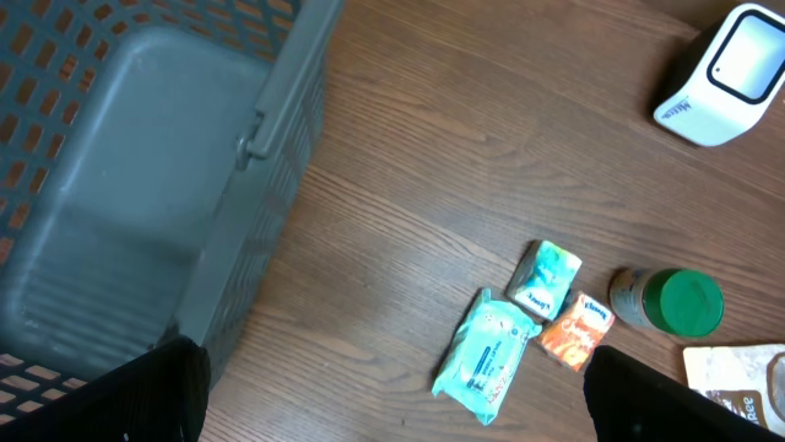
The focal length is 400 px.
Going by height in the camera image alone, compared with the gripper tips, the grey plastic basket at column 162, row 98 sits higher.
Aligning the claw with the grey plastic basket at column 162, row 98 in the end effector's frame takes 0.250 metres left and 0.004 metres up.
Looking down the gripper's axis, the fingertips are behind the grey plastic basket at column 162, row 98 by 0.367 metres.
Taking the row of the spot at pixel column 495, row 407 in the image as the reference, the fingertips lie above it.
